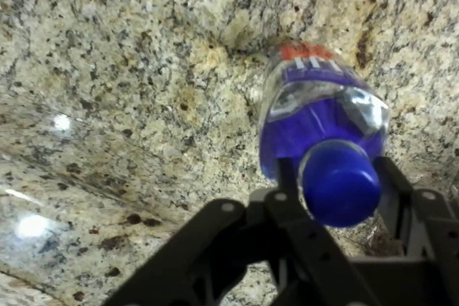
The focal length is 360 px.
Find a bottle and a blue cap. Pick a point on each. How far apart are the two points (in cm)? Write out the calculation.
Bottle: pixel (323, 113), depth ~ 17.3 cm
Blue cap: pixel (341, 185), depth ~ 13.9 cm
Gap across the image ~ 3.1 cm
Depth gap = 17.3 - 13.9 = 3.4 cm
Distance = sqrt(gap across the image**2 + depth gap**2) = sqrt(3.1**2 + 3.4**2) = 4.6 cm
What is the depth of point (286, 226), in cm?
10.1
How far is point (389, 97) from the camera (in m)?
0.31
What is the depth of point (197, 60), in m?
0.29
